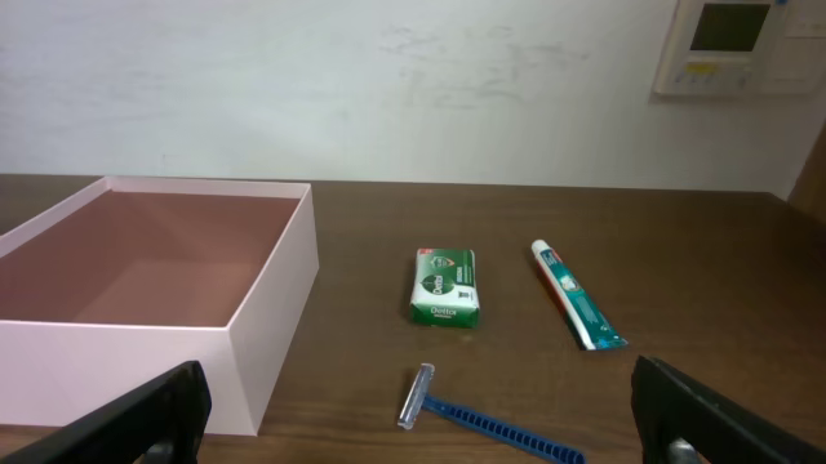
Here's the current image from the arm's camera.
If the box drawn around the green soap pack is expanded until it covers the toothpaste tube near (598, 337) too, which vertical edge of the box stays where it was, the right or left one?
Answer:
left
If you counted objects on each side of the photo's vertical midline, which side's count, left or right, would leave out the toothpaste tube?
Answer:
left
